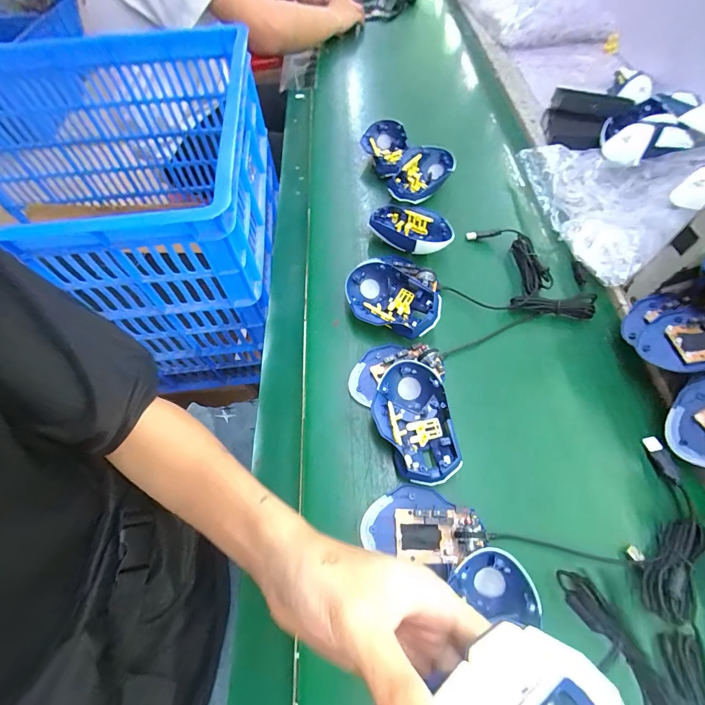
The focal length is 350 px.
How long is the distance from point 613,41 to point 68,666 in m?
1.291

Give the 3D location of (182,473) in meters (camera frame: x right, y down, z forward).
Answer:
(-0.134, 0.095, 0.274)

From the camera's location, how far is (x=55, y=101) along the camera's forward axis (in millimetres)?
617

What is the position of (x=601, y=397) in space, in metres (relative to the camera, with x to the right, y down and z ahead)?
(0.297, 0.054, 0.417)

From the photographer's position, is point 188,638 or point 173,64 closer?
point 188,638

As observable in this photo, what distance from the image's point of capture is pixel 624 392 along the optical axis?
0.407m

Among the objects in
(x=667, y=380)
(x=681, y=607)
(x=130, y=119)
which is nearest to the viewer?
(x=681, y=607)

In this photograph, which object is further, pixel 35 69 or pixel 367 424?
pixel 35 69

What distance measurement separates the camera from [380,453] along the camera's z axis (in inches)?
14.50

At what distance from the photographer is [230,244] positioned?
398mm

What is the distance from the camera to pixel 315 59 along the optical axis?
2.604 feet

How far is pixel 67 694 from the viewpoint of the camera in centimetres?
24.3

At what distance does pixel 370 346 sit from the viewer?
1.410 feet

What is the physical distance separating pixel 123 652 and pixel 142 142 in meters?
0.806

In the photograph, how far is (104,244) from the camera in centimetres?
37.2

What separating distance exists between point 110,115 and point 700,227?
2.964 feet

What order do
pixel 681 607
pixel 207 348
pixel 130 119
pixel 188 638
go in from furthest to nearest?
pixel 130 119, pixel 207 348, pixel 188 638, pixel 681 607

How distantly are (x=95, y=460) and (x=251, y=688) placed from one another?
23.2 centimetres

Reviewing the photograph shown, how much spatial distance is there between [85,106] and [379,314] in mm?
684

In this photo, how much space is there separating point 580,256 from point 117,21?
0.941m

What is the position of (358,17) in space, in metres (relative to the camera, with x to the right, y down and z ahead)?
(0.013, -0.782, 0.813)

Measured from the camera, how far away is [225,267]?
425 mm

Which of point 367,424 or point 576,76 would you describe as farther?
point 576,76
